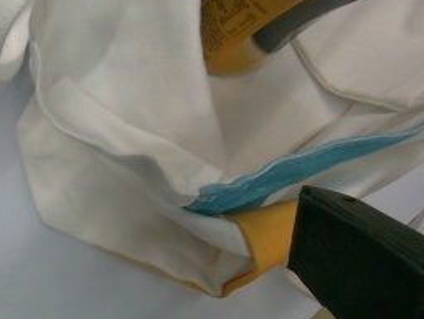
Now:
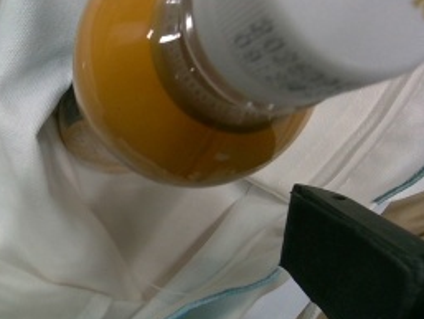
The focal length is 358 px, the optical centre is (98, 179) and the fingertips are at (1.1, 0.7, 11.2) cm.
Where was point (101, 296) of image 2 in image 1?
[213, 168]
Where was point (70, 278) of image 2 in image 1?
[189, 139]
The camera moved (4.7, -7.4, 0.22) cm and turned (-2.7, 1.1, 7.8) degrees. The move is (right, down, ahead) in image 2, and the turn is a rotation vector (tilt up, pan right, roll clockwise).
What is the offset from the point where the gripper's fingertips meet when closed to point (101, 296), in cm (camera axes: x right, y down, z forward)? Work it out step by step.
In image 1: (213, 168)
Lens distortion: small
Without the rotation = (213, 168) rotated by (2.7, -1.1, -7.8) degrees = (202, 136)
Shift in y = 136 - 296 = -160 px
Pixels from centre = 136 - 179 = -43 px
Depth = (focal length * move down - pixels from centre * move ahead) / shift = (358 * (-7.4) - (-43) * 0.22) / (-160) = (-2649.2 - (-9.46)) / (-160) = -2639.74 / (-160) = 16.5 cm
Right of the camera = (x - centre x) * depth / focal length = (101 - 98) * 16.5 / 358 = 0.1 cm
Down from the camera = (y - centre y) * depth / focal length = (296 - 179) * 16.5 / 358 = 5.4 cm
Offset = (right, down, depth) - fingertips = (0.1, 5.4, 16.5) - (1.1, 0.7, 11.2) = (-1.0, 4.7, 5.3) cm
Between the fingers? no
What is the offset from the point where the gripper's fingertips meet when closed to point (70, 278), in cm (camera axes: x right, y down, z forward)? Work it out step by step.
In image 1: (189, 139)
Lens distortion: small
Without the rotation = (189, 139) rotated by (2.7, -1.1, -7.8) degrees = (175, 111)
Shift in y = 111 - 278 = -167 px
Pixels from centre = 111 - 179 = -68 px
Depth = (focal length * move down - pixels from centre * move ahead) / shift = (358 * (-7.4) - (-68) * 0.22) / (-167) = (-2649.2 - (-14.96)) / (-167) = -2634.24 / (-167) = 15.8 cm
Right of the camera = (x - centre x) * depth / focal length = (70 - 98) * 15.8 / 358 = -1.2 cm
Down from the camera = (y - centre y) * depth / focal length = (278 - 179) * 15.8 / 358 = 4.4 cm
Offset = (right, down, depth) - fingertips = (-1.2, 4.4, 15.8) - (1.1, 0.7, 11.2) = (-2.3, 3.7, 4.6) cm
Between the fingers? no
